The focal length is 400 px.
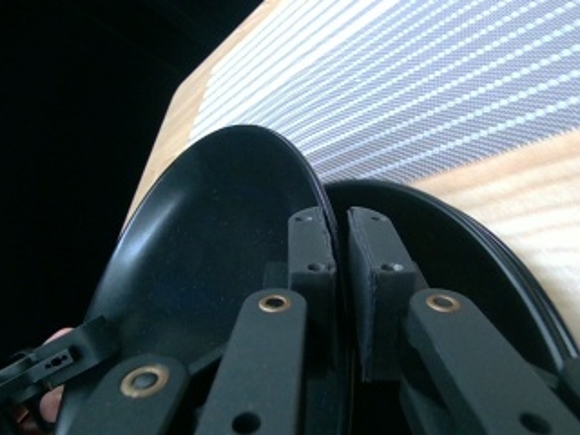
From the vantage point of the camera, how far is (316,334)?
79 mm

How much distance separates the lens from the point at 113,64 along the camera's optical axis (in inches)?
50.36

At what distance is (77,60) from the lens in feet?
3.965

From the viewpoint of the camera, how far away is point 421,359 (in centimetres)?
6.7

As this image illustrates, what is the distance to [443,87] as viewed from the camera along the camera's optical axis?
20.4 centimetres

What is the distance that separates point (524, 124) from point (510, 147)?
0.011 m

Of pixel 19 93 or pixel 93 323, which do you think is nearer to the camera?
pixel 93 323

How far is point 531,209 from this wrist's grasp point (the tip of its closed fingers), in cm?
8.5

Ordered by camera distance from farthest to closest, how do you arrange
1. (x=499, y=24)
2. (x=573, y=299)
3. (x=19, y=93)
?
(x=19, y=93), (x=499, y=24), (x=573, y=299)

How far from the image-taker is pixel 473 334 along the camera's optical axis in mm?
61

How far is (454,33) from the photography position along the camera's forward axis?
0.214 meters

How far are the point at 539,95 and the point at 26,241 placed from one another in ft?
4.239

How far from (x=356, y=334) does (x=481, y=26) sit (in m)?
0.191

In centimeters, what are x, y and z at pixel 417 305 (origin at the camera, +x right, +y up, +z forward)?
(2.2, -1.5, 6.8)

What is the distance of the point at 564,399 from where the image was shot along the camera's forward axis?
2.09 inches

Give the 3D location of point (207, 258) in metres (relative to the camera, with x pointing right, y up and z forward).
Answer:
(-0.041, -0.020, 0.199)

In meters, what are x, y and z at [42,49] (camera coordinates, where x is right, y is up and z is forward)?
(-0.712, 0.483, 1.152)

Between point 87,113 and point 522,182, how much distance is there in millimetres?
1326

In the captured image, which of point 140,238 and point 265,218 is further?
point 140,238

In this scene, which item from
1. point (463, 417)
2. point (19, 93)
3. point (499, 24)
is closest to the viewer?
point (463, 417)

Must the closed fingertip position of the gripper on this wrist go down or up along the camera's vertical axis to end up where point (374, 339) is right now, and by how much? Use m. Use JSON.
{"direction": "down", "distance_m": 0.018}

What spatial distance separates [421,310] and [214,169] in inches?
6.00

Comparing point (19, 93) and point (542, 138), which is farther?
point (19, 93)

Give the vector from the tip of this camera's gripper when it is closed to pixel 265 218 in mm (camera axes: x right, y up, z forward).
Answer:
(-23, 6, 59)

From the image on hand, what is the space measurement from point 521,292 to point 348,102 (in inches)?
7.92

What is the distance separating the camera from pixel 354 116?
0.839ft

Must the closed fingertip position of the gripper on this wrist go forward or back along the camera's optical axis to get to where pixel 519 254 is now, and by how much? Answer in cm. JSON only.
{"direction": "forward", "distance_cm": 3.0}
